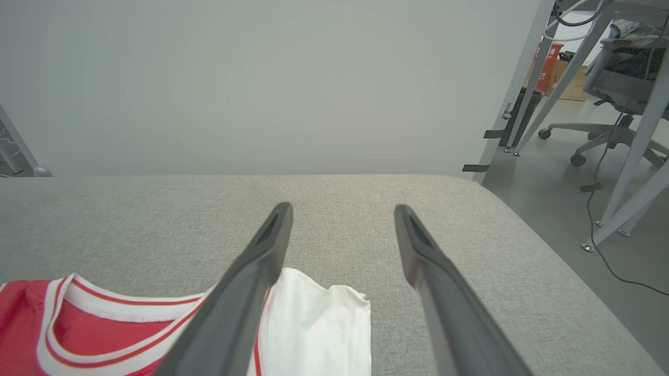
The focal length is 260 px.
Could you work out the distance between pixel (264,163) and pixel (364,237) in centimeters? 38.2 centimeters
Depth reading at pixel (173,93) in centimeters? 52.5 centimeters
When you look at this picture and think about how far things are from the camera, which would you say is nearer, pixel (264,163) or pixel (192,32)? pixel (192,32)
